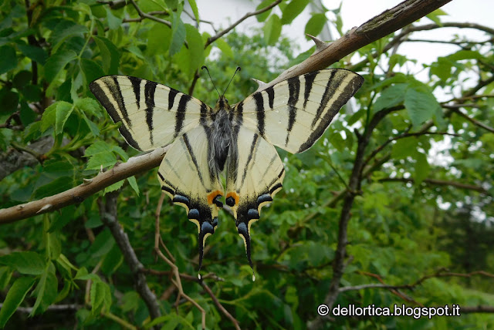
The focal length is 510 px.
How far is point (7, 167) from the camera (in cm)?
16.3
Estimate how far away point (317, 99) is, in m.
0.132
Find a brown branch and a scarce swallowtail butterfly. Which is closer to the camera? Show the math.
Brown branch: at (127, 252), depth ≈ 18.0 cm
Scarce swallowtail butterfly: at (226, 138), depth ≈ 14.8 cm
Depths: 14.8 < 18.0
Closer: scarce swallowtail butterfly
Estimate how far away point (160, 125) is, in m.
0.140
